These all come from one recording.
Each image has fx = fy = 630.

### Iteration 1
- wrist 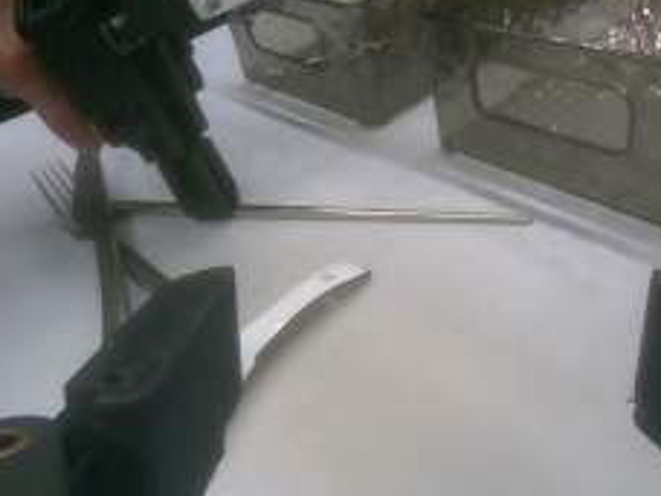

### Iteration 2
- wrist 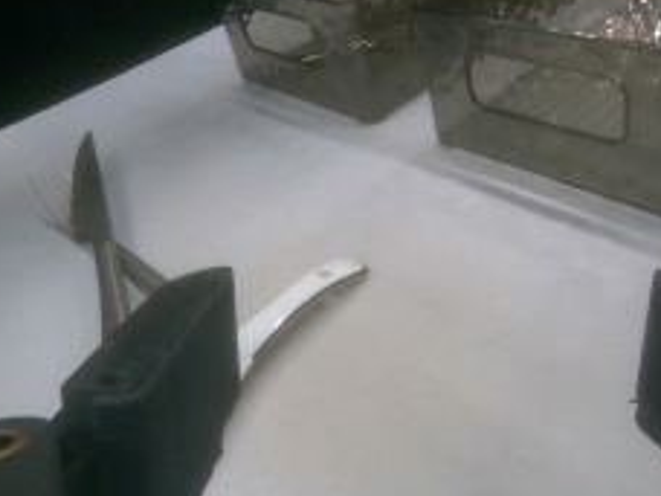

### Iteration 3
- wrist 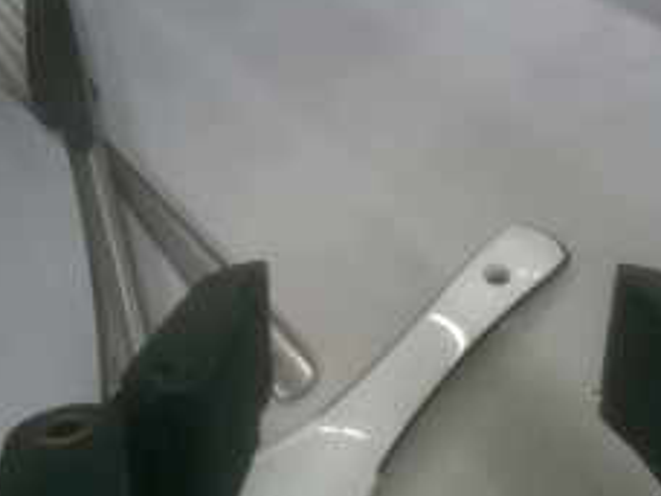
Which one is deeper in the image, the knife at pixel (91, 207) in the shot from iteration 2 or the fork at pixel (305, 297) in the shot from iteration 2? the knife
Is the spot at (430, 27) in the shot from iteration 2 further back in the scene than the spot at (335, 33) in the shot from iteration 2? no
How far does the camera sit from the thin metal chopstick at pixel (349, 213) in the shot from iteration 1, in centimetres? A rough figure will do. 32 centimetres
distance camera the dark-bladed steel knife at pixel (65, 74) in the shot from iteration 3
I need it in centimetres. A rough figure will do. 22 centimetres
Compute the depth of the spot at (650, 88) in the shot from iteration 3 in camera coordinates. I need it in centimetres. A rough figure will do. 17 centimetres
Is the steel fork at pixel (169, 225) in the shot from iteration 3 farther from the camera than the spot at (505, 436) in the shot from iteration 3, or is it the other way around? the steel fork at pixel (169, 225) in the shot from iteration 3
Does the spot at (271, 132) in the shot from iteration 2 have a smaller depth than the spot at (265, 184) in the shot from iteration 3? no
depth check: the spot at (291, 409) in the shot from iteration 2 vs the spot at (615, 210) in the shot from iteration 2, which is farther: the spot at (615, 210) in the shot from iteration 2
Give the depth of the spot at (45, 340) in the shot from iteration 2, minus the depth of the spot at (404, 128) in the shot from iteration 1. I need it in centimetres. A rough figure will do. -8 centimetres
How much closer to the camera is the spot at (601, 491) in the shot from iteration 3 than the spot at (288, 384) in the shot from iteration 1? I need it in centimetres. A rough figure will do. 12 centimetres
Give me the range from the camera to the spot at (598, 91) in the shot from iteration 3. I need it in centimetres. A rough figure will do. 17 centimetres
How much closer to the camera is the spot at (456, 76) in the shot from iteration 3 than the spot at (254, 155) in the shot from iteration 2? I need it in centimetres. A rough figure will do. 21 centimetres
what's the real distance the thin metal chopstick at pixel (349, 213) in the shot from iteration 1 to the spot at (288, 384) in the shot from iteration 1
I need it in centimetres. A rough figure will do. 11 centimetres
